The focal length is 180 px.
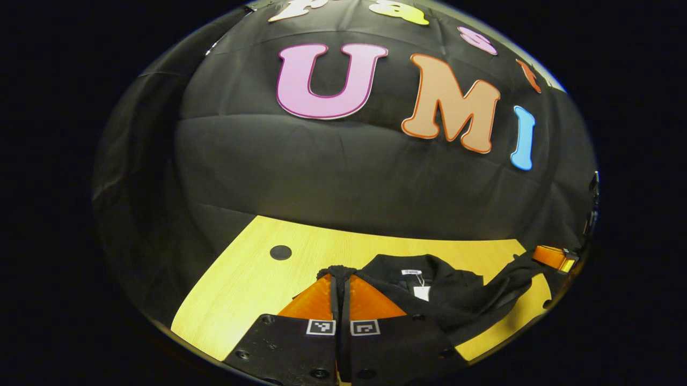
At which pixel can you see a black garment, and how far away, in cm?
[456, 295], 23.7 cm

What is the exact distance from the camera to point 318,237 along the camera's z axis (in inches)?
17.09

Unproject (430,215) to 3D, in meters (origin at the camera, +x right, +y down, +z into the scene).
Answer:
(0.270, 0.071, 0.473)

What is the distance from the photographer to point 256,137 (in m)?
0.40

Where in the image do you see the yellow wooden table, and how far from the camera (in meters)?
(251, 283), 0.251 meters

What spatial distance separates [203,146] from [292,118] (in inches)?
13.44

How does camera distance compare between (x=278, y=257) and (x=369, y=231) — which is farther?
(x=369, y=231)

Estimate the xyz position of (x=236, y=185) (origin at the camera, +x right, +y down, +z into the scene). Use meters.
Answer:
(-0.331, -0.033, 0.451)

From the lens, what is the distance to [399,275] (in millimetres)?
324

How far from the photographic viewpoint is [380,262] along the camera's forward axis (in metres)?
0.35

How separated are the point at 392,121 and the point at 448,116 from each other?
15.9 cm

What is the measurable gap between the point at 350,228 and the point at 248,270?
0.32 meters

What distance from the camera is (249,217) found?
49.3 cm

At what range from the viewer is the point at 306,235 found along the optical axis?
437 mm

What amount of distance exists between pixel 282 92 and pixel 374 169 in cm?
34.0

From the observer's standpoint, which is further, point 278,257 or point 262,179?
point 262,179

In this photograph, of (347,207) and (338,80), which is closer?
(338,80)

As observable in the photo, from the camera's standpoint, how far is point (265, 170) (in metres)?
0.43

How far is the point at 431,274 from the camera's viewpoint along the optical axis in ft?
1.04
